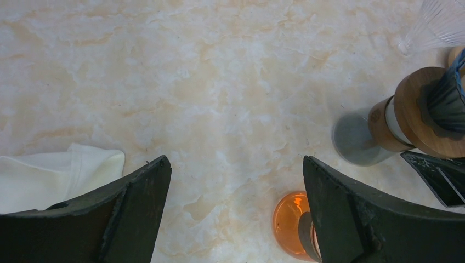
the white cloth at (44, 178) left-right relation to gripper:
left
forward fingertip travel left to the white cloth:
1.7 inches
